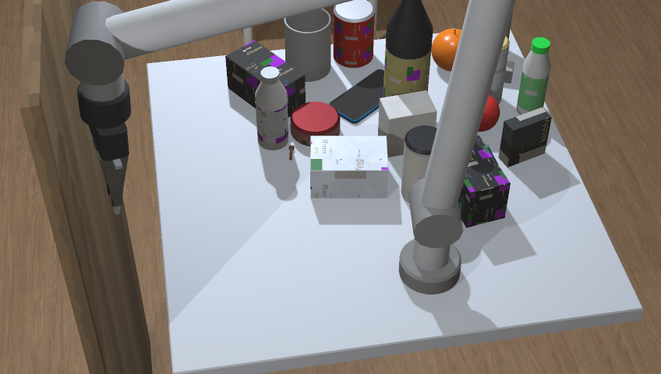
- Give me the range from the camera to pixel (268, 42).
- 3.42m
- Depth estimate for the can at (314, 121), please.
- 1.84m
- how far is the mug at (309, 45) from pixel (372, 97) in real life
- 0.14m
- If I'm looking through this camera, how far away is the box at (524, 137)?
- 1.78m
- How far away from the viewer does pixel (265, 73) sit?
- 1.76m
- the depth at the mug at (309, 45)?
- 1.91m
